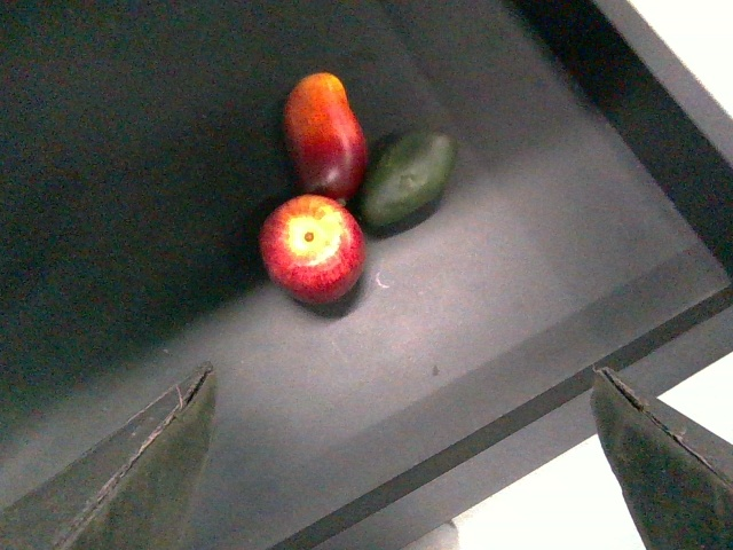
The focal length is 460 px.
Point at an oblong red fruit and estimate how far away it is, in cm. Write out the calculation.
Location: (324, 136)
Edges: (289, 151), (361, 127)
Size in pixels = sqrt((361 - 289)^2 + (151 - 127)^2) = 76 px
Physical size: about 6.0 cm
Distance = focal length * physical size / size in pixels = 460 * 6.0 / 76 = 36.3 cm
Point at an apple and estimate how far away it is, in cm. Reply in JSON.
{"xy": [313, 246], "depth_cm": 30.3}
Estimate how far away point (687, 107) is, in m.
0.309
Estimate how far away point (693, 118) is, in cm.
30.6
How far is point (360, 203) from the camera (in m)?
0.352
